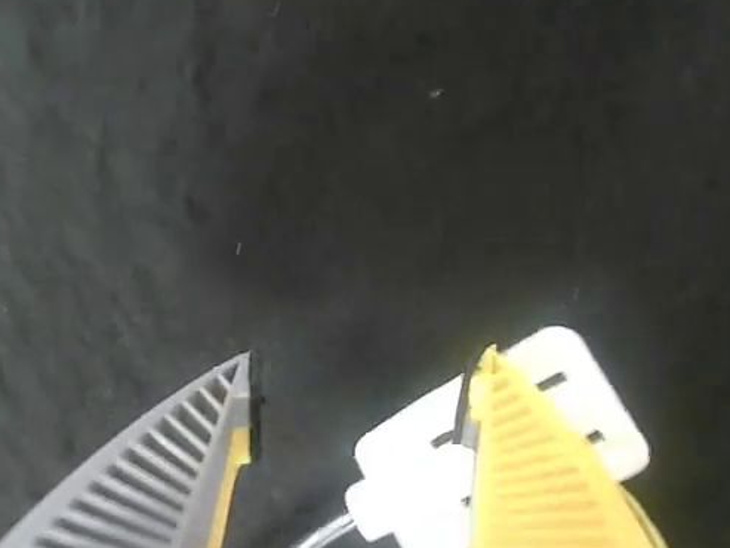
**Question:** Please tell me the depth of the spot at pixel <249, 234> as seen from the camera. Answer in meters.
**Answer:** 0.144

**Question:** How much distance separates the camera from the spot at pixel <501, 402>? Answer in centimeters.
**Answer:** 11.5

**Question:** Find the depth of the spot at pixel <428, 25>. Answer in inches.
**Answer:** 5.5

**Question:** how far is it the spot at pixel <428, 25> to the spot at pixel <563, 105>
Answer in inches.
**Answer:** 1.3

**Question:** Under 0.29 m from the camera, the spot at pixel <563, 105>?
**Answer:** Yes.

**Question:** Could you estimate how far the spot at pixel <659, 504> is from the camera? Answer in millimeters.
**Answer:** 155

